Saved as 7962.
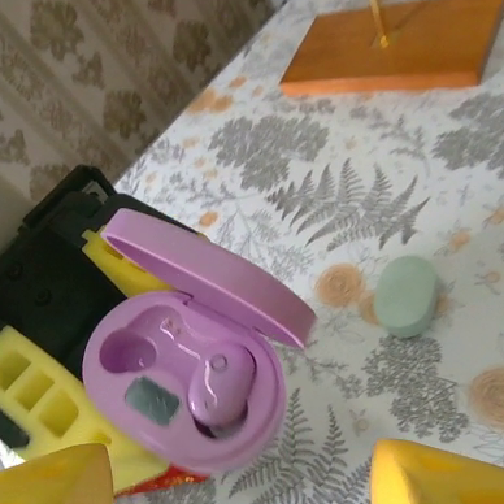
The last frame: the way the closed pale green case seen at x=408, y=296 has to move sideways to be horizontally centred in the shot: left.
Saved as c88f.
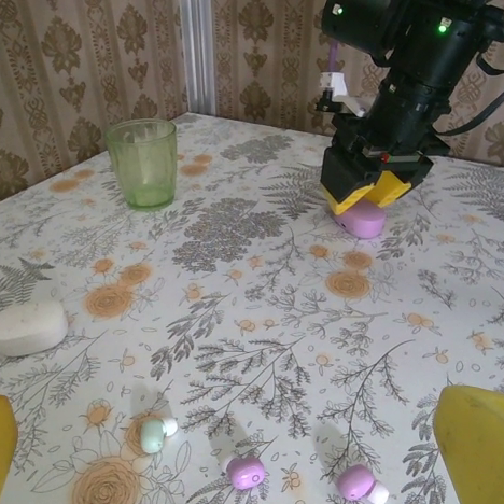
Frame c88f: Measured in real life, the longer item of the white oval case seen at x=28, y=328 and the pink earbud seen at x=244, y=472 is the white oval case.
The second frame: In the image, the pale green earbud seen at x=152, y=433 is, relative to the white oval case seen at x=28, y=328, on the right.
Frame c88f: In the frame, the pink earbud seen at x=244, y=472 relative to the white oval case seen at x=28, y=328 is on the right.
